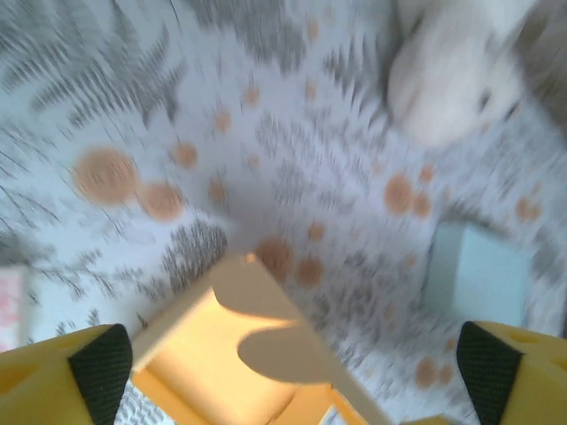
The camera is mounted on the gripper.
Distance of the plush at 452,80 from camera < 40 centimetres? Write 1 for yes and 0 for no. 1
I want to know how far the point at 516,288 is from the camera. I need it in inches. About 17 inches.
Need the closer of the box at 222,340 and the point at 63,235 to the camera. It looks like the point at 63,235 is nearer.
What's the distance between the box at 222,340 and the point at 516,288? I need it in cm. About 39 centimetres.
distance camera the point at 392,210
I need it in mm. About 383 millimetres.
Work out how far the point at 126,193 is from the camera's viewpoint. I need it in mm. Roughly 244 millimetres.
